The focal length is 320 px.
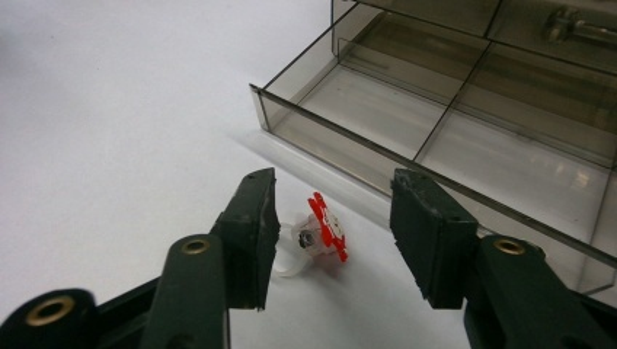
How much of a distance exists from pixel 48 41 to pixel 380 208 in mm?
271

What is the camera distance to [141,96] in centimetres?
19.3

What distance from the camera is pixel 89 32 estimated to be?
239mm

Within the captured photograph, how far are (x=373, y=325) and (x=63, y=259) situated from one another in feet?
0.43

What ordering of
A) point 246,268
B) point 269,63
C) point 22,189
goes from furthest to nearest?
1. point 269,63
2. point 22,189
3. point 246,268

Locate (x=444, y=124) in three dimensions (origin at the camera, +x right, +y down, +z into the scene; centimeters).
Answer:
(7.1, -2.6, 16.3)

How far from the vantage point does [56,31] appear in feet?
0.80

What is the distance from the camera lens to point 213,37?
0.742 feet

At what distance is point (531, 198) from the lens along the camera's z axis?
0.445ft

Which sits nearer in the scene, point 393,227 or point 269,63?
point 393,227

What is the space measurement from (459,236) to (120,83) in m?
0.21

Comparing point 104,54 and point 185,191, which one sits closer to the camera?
point 185,191

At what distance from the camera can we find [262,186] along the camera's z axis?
0.275 ft

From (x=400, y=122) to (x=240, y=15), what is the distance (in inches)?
6.19

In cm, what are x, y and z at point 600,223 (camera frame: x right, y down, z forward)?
(11.8, 1.9, 12.7)

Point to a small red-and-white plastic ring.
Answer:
[317,234]

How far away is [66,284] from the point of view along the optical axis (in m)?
0.13

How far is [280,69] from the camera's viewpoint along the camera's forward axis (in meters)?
0.20
